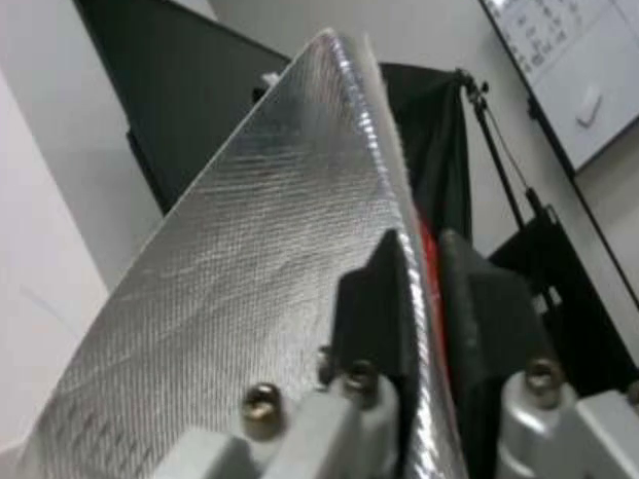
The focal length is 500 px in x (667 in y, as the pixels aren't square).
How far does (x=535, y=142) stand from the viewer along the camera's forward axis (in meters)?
2.47

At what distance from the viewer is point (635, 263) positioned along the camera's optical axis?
2381 mm

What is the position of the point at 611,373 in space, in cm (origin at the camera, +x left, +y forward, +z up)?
(-148.3, 236.8, -51.3)

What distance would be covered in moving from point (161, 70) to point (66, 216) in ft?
0.82

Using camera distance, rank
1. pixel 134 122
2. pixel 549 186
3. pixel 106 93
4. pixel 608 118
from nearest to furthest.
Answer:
pixel 134 122
pixel 106 93
pixel 608 118
pixel 549 186

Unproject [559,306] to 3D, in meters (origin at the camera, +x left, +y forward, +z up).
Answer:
(-1.230, 2.430, -0.260)

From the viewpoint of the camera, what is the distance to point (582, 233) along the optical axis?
2.42m

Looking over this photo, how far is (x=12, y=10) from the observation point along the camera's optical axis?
1.04m

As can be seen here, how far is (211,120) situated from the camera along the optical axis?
0.97 m

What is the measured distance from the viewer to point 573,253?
2.39 m

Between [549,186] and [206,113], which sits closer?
[206,113]

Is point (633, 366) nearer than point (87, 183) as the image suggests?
No

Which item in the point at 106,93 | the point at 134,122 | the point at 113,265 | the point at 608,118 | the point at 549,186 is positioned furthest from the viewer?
the point at 549,186

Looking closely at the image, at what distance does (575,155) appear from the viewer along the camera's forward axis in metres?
2.13

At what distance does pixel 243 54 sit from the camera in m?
1.25

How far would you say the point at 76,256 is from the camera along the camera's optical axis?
92.0 centimetres

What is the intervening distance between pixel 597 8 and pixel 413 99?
1.33m

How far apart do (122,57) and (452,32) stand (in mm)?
2112

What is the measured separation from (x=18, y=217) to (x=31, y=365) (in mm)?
203

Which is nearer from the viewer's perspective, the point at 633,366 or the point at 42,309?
the point at 42,309

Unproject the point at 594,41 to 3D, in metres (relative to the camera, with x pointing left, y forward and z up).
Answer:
(-1.203, 2.058, 0.652)

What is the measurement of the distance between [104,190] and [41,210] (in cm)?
10.6

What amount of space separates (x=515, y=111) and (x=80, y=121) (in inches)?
82.59
